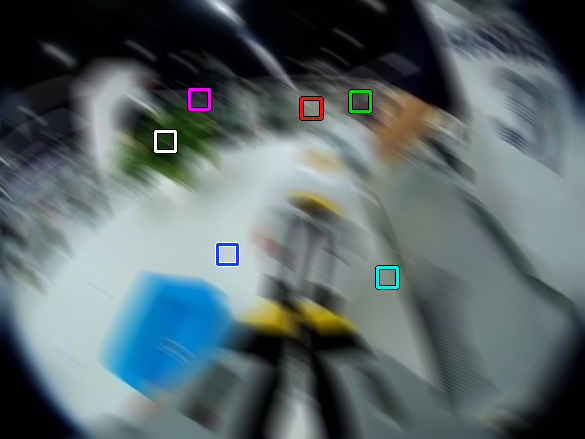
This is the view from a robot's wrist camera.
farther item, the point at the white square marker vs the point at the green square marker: the point at the green square marker
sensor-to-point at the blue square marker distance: 0.34 metres
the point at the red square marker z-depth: 5.25 metres
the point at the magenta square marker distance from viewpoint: 4.30 metres
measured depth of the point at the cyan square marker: 0.27 metres
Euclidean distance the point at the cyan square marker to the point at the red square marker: 6.14 metres
